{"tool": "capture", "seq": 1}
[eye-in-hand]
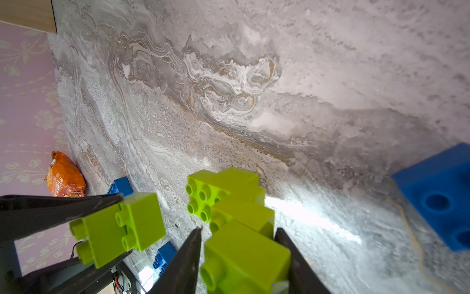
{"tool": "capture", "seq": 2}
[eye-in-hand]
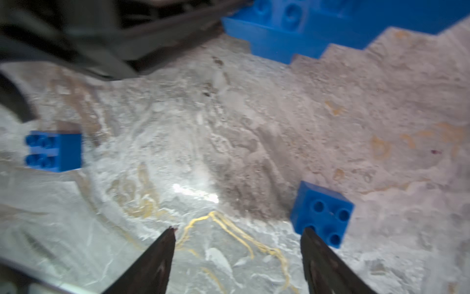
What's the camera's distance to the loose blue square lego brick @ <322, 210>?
~11.0 cm
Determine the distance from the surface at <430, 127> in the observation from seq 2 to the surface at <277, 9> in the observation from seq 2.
~13.3 cm
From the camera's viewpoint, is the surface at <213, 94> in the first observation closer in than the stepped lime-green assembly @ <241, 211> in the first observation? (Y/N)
N
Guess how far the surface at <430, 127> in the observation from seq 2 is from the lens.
~11.7 cm
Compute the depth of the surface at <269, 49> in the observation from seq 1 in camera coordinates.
~12.0 cm
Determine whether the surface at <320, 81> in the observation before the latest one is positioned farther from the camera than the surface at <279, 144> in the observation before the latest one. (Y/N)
N
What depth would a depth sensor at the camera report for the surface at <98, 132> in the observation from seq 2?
~15.7 cm
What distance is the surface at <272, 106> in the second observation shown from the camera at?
~13.2 cm
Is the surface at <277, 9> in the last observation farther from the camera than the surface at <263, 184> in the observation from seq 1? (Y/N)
N
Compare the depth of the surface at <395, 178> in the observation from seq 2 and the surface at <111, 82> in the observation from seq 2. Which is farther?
the surface at <111, 82> in the observation from seq 2
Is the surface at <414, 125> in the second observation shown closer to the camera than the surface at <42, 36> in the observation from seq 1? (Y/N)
Y
